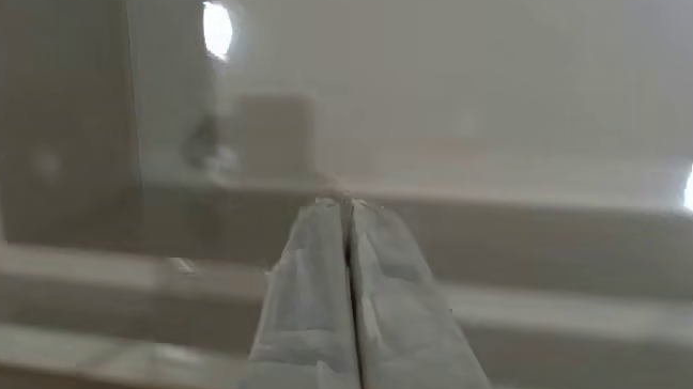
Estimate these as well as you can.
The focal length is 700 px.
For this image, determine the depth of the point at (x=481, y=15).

around 42.1 centimeters

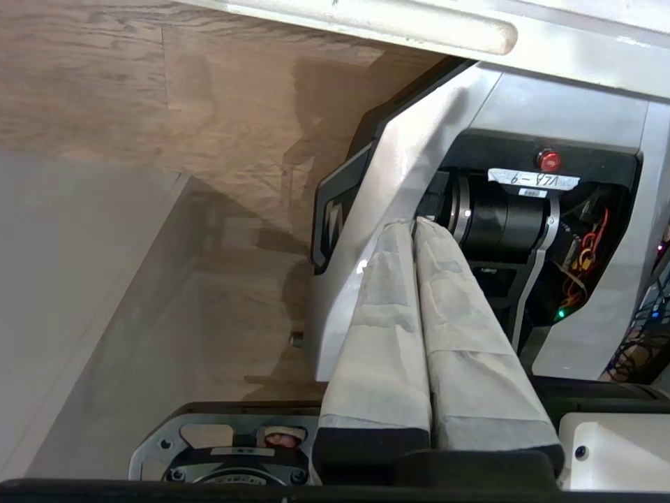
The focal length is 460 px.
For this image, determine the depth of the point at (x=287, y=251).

around 98.5 centimeters

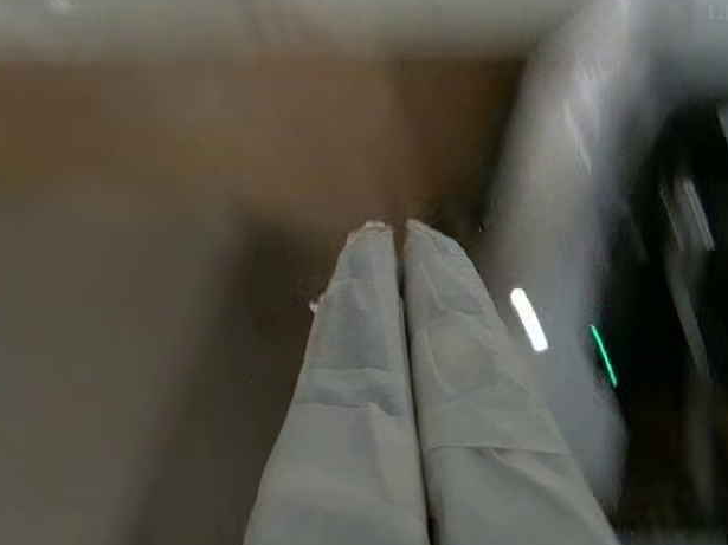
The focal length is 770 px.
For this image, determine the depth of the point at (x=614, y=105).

around 60.1 centimeters

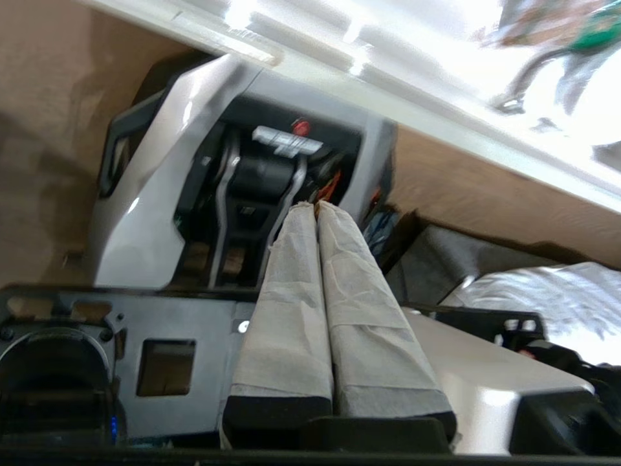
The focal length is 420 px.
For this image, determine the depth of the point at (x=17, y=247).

around 99.4 centimeters

